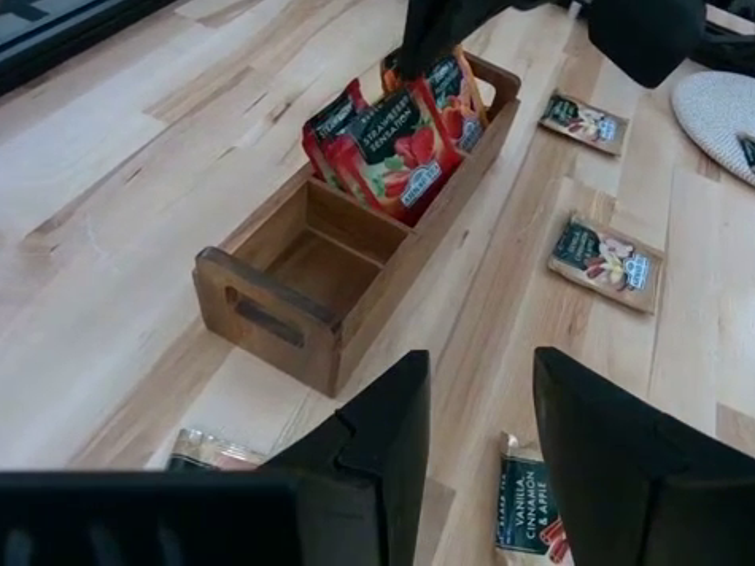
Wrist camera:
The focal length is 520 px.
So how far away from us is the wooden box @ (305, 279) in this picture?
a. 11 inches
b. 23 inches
a. 11 inches
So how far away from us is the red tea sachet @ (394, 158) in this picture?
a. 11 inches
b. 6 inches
a. 11 inches
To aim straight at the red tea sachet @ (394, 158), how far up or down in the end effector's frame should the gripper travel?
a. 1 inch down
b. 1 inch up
b. 1 inch up
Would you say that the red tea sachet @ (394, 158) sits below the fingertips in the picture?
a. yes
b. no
b. no
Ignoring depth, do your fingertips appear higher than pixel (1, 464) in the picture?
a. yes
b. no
a. yes
